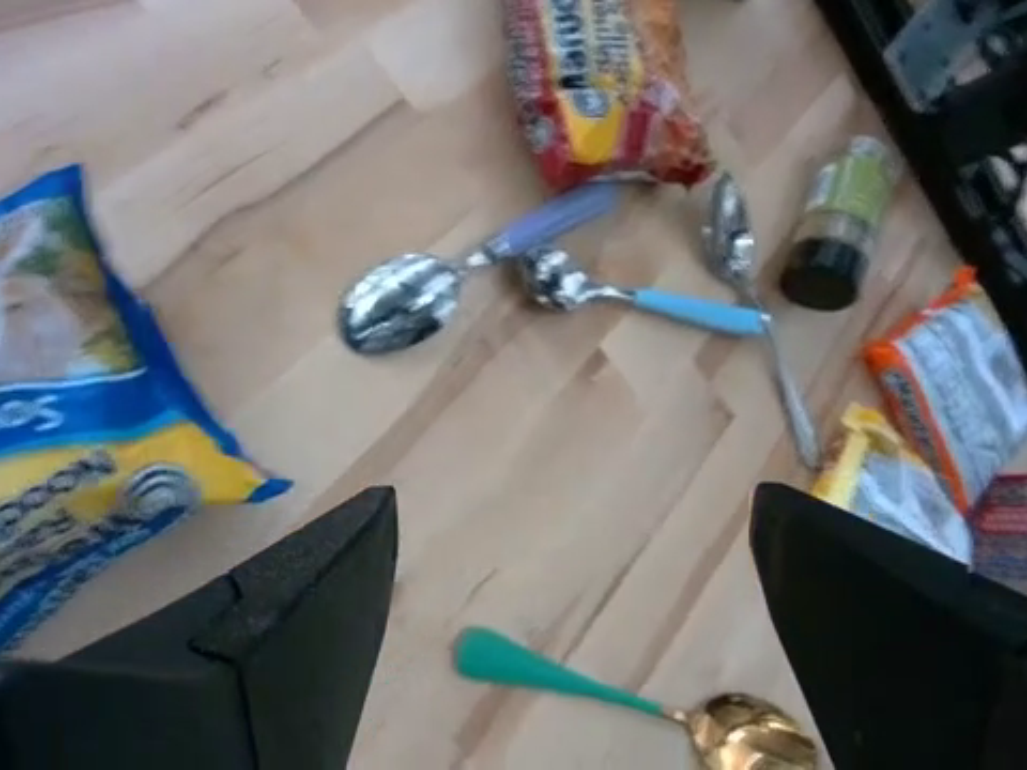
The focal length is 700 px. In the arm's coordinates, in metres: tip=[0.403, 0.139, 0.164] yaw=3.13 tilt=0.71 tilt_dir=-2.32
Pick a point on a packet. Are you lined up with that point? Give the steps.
Packet: pixel (26, 439)
Spot straight below the gripper: (308, 507)
Gap right in the picture ≈ -0.085 m
Gap up in the picture ≈ 0.017 m
Picture right, in the arm's axes = (cos(yaw), sin(yaw)) = (cos(3.13), sin(3.13)) = (-1.000, 0.012)
Picture up, in the arm's axes = (-sin(yaw), cos(yaw)) = (-0.012, -1.000)
Move = gap right × picture right + gap up × picture up = -0.085 × (-1.000, 0.012) + 0.017 × (-0.012, -1.000) = (0.085, -0.018) m
Target = tip + move = (0.403, 0.139) + (0.085, -0.018) = (0.488, 0.121) m
Distance to move = √(0.085² + (-0.018)²) = 0.087 m
Lined up (within 0.02 m)? 0.087 ≥ 0.02, so no
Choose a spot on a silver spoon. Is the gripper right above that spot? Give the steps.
Silver spoon: pixel (559, 285)
Spot straight below the gripper: (308, 507)
Gap right in the picture ≈ 0.105 m
Gap up in the picture ≈ 0.099 m
Picture right, in the arm's axes = (cos(yaw), sin(yaw)) = (cos(3.13), sin(3.13)) = (-1.000, 0.012)
Picture up, in the arm's axes = (-sin(yaw), cos(yaw)) = (-0.012, -1.000)
Move = gap right × picture right + gap up × picture up = 0.105 × (-1.000, 0.012) + 0.099 × (-0.012, -1.000) = (-0.106, -0.098) m
Target = tip + move = (0.403, 0.139) + (-0.106, -0.098) = (0.297, 0.041) m
Distance to move = √((-0.106)² + (-0.098)²) = 0.144 m
Lined up (within 0.02 m)? 0.144 ≥ 0.02, so no
